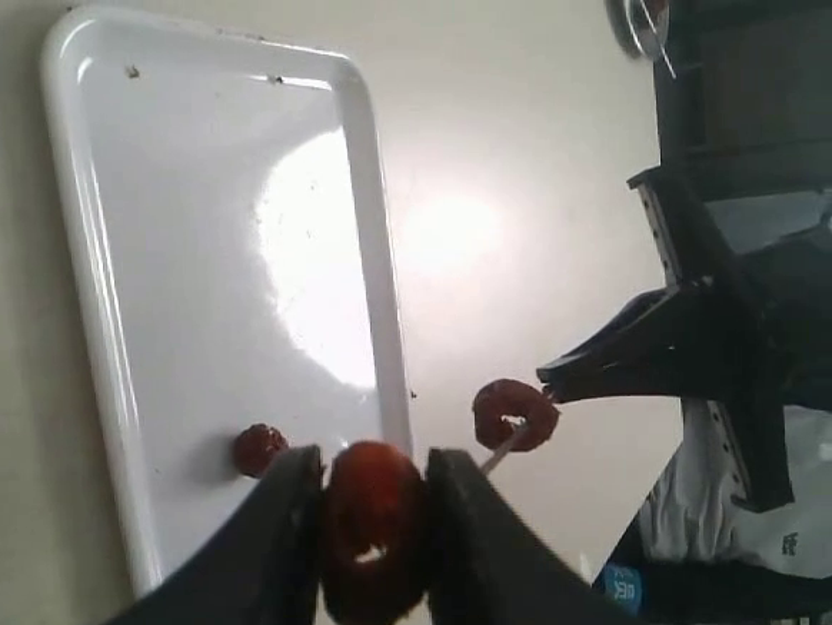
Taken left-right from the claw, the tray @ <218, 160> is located 7 cm left.
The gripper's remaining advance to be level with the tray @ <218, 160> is 22 cm.
